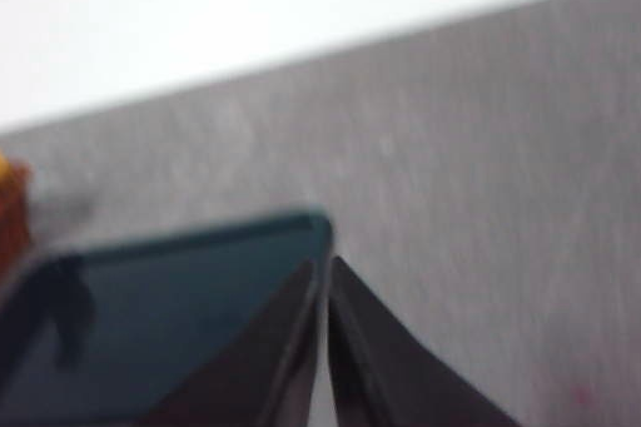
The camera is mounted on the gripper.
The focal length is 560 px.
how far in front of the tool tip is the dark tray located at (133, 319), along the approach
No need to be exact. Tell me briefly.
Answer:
Something like 0.21 metres.
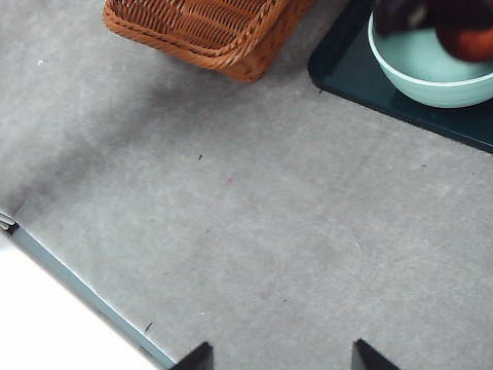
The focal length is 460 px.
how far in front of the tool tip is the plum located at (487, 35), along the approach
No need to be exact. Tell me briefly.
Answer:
Something like 0.23 metres.
